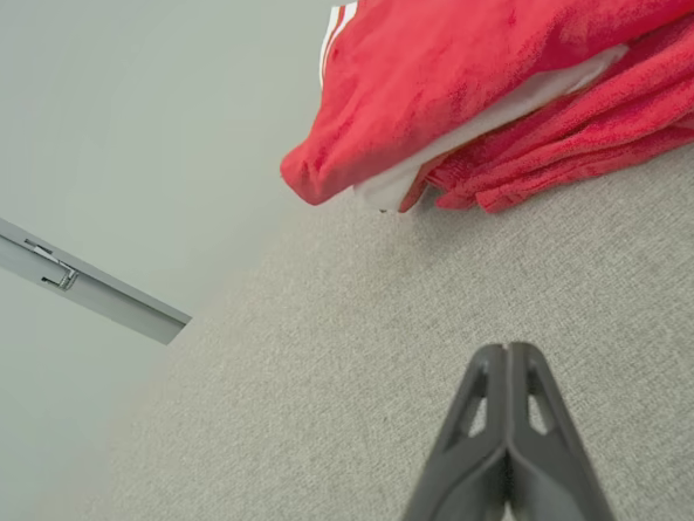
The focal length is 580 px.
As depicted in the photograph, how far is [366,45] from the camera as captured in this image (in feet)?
0.847

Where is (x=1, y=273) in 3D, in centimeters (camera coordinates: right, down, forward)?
(-45.6, 2.1, 89.7)

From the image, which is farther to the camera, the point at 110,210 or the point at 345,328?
the point at 110,210

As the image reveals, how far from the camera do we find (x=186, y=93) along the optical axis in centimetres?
74.4

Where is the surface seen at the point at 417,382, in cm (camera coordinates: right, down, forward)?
(2.7, 4.8, 22.4)

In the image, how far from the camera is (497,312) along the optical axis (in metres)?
0.212

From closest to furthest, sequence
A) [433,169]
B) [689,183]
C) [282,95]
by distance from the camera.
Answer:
[689,183], [433,169], [282,95]

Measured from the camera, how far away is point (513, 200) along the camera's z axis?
23.5 centimetres

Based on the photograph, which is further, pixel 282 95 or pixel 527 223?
pixel 282 95

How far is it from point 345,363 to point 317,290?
0.070 m

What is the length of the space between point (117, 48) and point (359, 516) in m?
0.648

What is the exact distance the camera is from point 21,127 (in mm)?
776

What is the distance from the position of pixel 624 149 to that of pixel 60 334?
930 mm

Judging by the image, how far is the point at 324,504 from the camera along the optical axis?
0.234m

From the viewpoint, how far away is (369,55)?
252mm

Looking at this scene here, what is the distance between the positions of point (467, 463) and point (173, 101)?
73.6 cm

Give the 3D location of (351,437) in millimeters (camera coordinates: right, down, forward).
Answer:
(2, 73, 239)

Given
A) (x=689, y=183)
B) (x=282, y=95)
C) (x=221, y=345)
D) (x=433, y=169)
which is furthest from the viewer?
(x=282, y=95)

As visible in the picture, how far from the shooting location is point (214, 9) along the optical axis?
688 millimetres

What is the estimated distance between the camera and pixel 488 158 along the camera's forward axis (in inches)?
9.29

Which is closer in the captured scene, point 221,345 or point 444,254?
point 444,254

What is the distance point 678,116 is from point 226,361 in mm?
296

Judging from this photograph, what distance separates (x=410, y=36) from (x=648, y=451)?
176 millimetres
